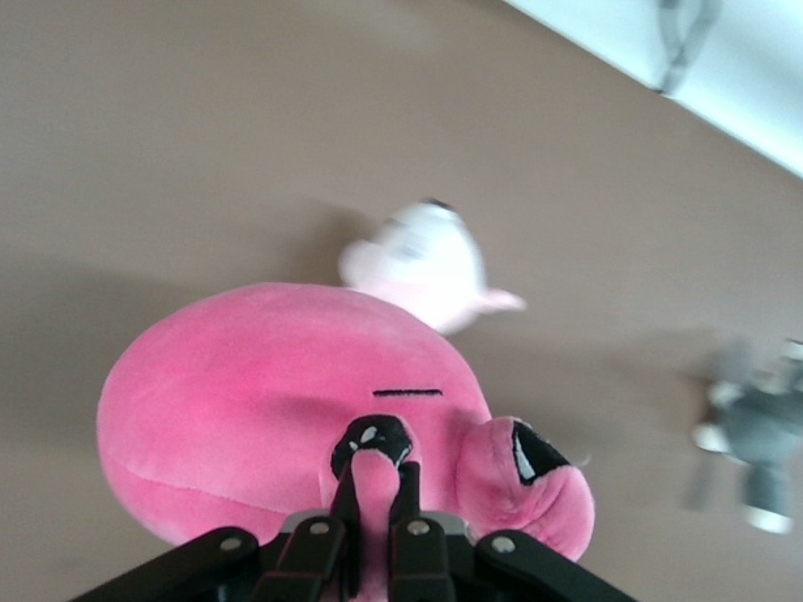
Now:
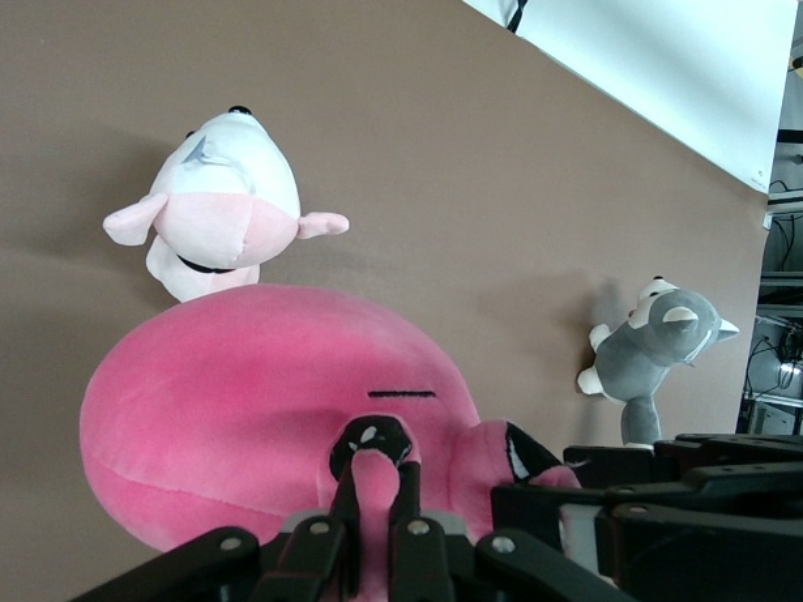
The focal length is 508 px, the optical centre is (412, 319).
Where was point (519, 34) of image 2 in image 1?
[669, 96]
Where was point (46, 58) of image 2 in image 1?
[277, 146]
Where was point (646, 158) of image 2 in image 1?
[793, 214]
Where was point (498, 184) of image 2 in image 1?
[637, 244]
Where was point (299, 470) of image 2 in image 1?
moved
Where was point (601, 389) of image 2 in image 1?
[726, 449]
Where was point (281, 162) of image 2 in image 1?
[470, 252]
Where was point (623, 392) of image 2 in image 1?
[748, 454]
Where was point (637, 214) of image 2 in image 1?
[777, 272]
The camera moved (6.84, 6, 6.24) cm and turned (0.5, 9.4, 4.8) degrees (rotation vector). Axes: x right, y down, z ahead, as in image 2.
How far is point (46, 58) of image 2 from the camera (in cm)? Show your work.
In image 1: (277, 146)
Lens distortion: small
Without the rotation = (277, 146) rotated by (-0.5, -9.4, -4.8) degrees = (168, 157)
Shift in x = 168 - 46 = 122 px
Pixels from centre = 168 - 412 = -244 px
Depth = (focal length · move right - pixels from centre · move ahead) / shift = (508 · 6.84 - (-244) · 6.24) / 122 = (3474.72 - (-1522.56)) / 122 = 4997.28 / 122 = 41.0 cm
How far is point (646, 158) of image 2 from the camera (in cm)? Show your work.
In image 1: (793, 214)
Lens distortion: small
Without the rotation = (793, 214) rotated by (-0.5, -9.4, -4.8) degrees = (667, 203)
Shift in y = 203 - 158 = 45 px
Pixels from centre = 203 - 319 = -116 px
Depth = (focal length · move down - pixels from centre · move ahead) / shift = (508 · 6 - (-116) · 6.24) / 45 = (3048 - (-723.84)) / 45 = 3771.84 / 45 = 83.8 cm
